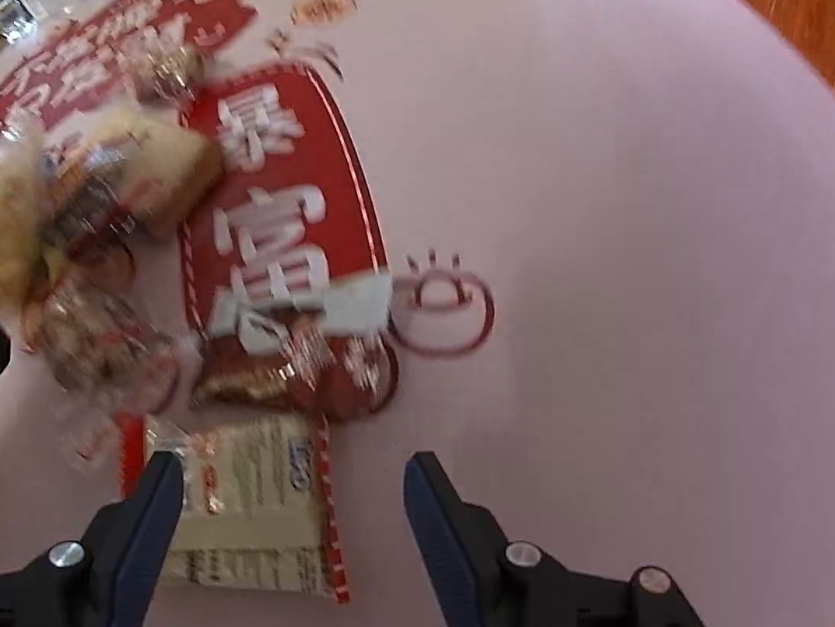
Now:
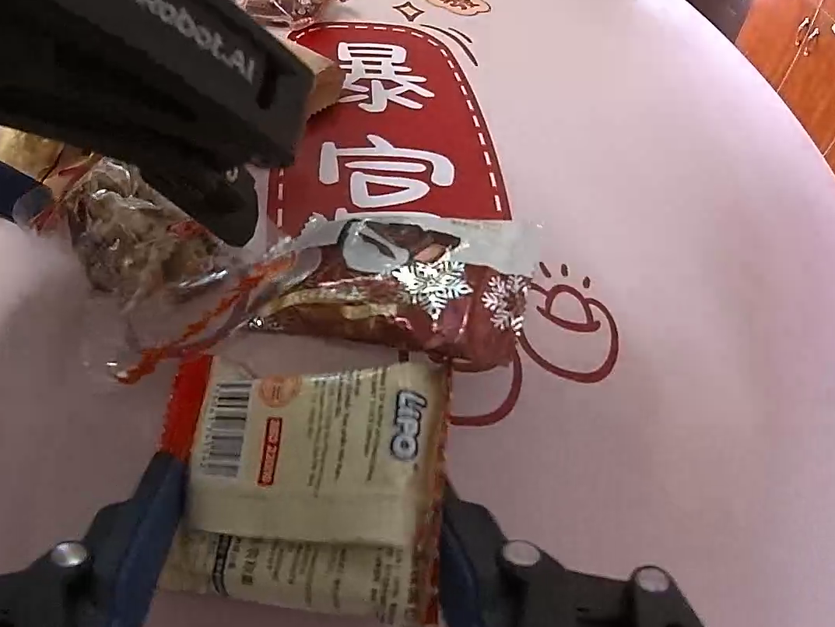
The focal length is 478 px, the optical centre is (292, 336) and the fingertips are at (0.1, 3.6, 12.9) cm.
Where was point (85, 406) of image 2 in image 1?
[84, 482]
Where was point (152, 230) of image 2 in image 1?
[84, 349]
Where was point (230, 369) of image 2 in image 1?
[168, 429]
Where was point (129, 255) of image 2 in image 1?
[79, 372]
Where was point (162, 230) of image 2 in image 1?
[91, 346]
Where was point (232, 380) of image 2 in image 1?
[171, 438]
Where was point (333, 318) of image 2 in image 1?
[242, 393]
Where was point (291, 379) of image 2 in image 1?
[213, 435]
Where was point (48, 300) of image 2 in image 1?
[48, 408]
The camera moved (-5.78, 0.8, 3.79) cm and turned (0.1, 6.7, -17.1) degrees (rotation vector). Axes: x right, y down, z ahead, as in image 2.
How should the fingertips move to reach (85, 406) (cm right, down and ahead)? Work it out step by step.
Match in image 1: (84, 482)
Lens distortion: too large to triangulate
Estimated depth ~ 13.8 cm
Right of the camera ~ -6.5 cm
Down from the camera ~ 2.2 cm
From the fingertips = (right, down, depth) - fingertips = (-6.5, 2.2, 13.8) - (0.1, 3.6, 12.9) = (-6.6, -1.4, 0.9) cm
Between the fingers? no
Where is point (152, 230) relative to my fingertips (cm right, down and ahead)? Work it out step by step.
Match in image 1: (84, 349)
Lens distortion: small
With the camera's turn undone = (84, 349) rotated by (-0.1, -6.7, 17.1) degrees = (20, 277)
Parallax in x = 20 - 152 = -132 px
Pixels from centre = 20 - 292 = -272 px
Depth = (focal length * move right - pixels from centre * move ahead) / parallax = (478 * (-5.78) - (-272) * 3.79) / (-132) = (-2762.84 - (-1030.88)) / (-132) = -1731.96 / (-132) = 13.1 cm
Right of the camera ~ -4.1 cm
Down from the camera ~ -3.1 cm
From the fingertips = (right, down, depth) - fingertips = (-4.1, -3.1, 13.1) - (0.1, 3.6, 12.9) = (-4.2, -6.7, 0.2) cm
Between the fingers? no
